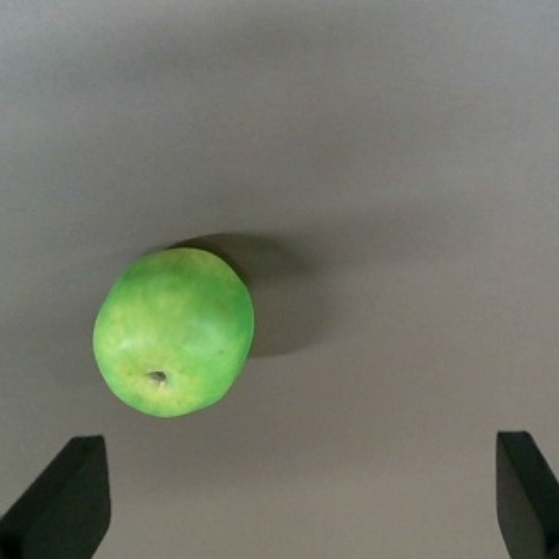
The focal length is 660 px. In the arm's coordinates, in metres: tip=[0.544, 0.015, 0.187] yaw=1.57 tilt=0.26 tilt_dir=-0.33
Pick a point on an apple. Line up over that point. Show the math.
Apple: at (174, 326)
Where the gripper would land: (352, 191)
Error right in the image ≈ -0.078 m
Error up in the image ≈ -0.045 m
Image right, in the arm's axes = (cos(yaw), sin(yaw)) = (cos(1.57), sin(1.57)) = (0.001, 1.000)
Image up, in the arm's axes = (-sin(yaw), cos(yaw)) = (-1.000, 0.001)
Move = error right · image right + error up · image up = -0.078 · (0.001, 1.000) + (-0.045) · (-1.000, 0.001) = (0.045, -0.078) m
Target = tip + move = (0.544, 0.015) + (0.045, -0.078) = (0.589, -0.063) m
Distance to move = √(0.045² + (-0.078)²) = 0.090 m
Lined up before moving (within 0.02 m)? 0.090 ≥ 0.02, so no
